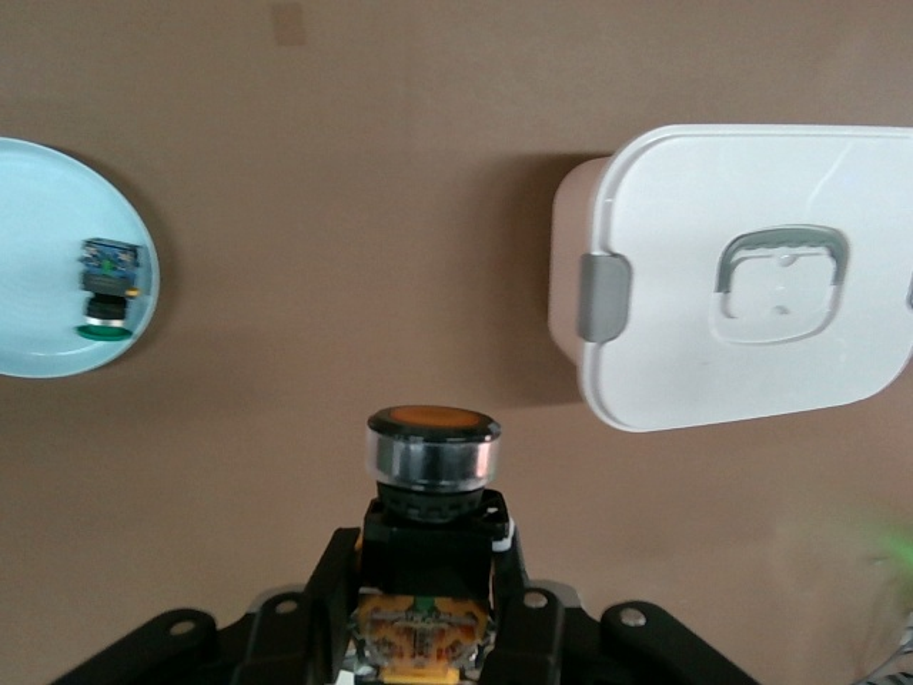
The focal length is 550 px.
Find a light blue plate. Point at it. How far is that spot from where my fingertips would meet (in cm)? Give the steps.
Where the fingertips would meet: pixel (426, 557), depth ≈ 16.4 cm
Light blue plate: pixel (59, 206), depth ≈ 42.7 cm
Forward = object depth - fingertip depth = 42.7 - 16.4 = 26.3 cm
Right of the fingertips ≈ -30.3 cm
Down from the fingertips ≈ -17.3 cm
Straight-line distance = sqrt(forward^2 + right^2 + down^2) = sqrt(26.3^2 + (-30.3)^2 + (-17.3)^2) = 43.7 cm
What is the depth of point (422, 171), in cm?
48.8
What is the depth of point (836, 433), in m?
0.719
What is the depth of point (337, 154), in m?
0.466
